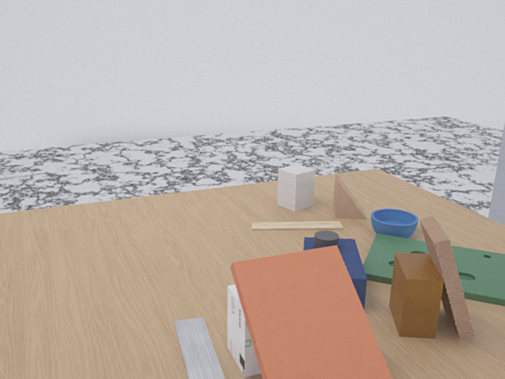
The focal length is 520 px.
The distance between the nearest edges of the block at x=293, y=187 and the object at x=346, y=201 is 38 mm.
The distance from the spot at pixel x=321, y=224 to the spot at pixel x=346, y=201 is 69 mm.
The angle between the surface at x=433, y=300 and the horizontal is 90°.
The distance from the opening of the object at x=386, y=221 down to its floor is 21 mm.
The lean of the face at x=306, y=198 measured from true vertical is 0°.
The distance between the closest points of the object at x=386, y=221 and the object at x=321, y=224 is 48 mm.
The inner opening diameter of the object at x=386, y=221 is 71 mm.
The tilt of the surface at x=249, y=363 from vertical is 0°.
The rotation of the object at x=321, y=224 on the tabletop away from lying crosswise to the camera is 3°.
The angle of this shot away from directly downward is 71°.
